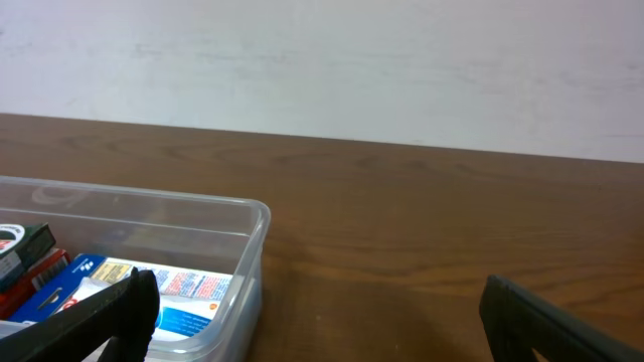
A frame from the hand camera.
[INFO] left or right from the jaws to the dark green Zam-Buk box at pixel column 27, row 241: Left.
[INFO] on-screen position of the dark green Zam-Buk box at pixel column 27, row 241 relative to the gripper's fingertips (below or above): Above.
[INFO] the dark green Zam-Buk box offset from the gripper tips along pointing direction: 14.2 centimeters.
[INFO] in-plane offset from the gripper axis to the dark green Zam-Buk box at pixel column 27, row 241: Left: 23.5 centimeters, down: 8.2 centimeters.
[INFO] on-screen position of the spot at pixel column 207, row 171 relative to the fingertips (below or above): Above.
